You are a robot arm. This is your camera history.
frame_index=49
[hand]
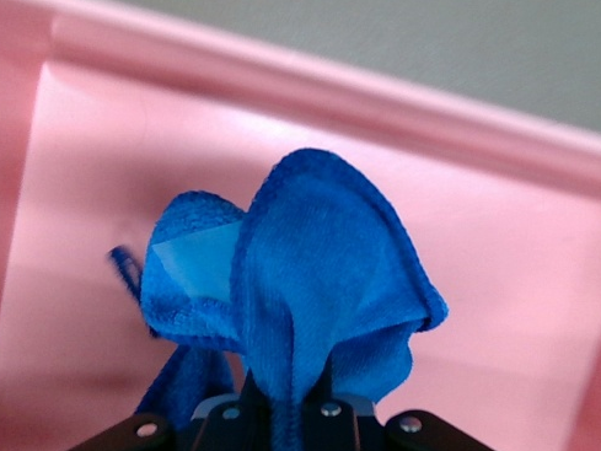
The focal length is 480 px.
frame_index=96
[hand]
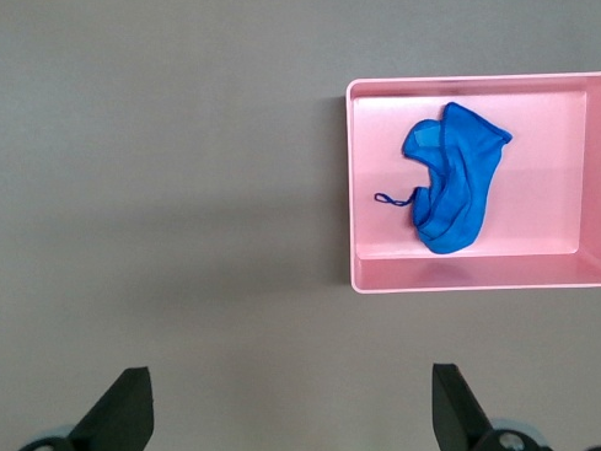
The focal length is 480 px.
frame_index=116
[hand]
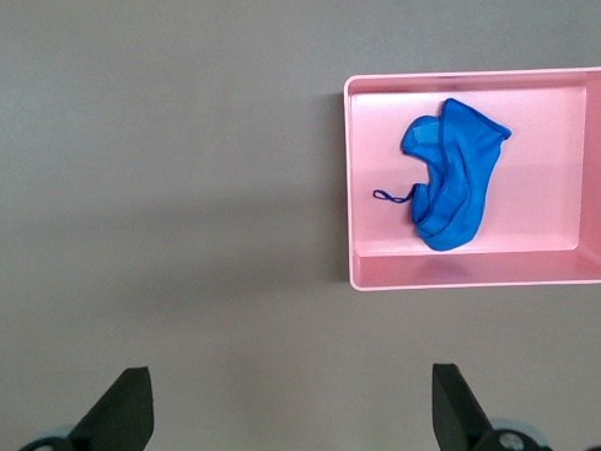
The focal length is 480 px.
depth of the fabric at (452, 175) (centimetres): 58.8
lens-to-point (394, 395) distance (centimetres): 68.8
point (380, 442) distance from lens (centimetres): 70.7
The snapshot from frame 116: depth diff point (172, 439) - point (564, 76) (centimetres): 19.8
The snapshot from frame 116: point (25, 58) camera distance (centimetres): 62.1
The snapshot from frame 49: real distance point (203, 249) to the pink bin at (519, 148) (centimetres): 15.9
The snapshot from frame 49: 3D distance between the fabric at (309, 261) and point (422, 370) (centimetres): 13.3
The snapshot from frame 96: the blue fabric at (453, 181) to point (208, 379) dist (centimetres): 44.3
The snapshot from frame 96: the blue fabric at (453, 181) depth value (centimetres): 59.1
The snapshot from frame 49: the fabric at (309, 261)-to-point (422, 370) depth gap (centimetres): 9.9
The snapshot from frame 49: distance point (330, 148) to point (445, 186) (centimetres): 6.0
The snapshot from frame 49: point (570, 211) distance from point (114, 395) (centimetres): 24.9
